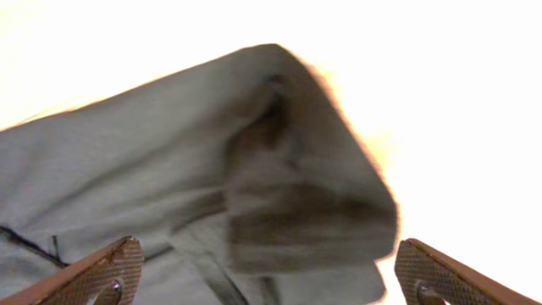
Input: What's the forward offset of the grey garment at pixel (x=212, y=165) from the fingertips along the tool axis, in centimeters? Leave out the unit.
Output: 12.0
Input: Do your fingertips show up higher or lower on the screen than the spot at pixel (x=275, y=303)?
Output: higher
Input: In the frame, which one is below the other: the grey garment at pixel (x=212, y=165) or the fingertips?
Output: the fingertips
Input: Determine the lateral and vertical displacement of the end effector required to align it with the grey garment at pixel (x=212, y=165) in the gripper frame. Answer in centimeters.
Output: 4.5 to the left and 2.9 down
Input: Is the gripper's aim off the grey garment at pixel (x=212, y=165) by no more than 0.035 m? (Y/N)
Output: N
